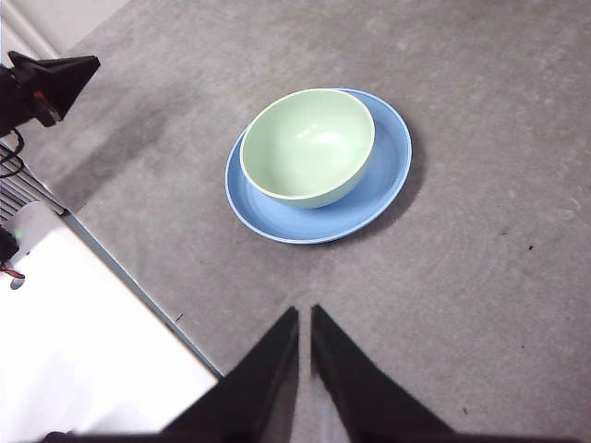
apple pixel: not in frame
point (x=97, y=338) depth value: 419 millimeters
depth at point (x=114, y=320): 425 millimeters
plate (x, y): (x=388, y=166)
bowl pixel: (x=307, y=146)
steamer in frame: NO
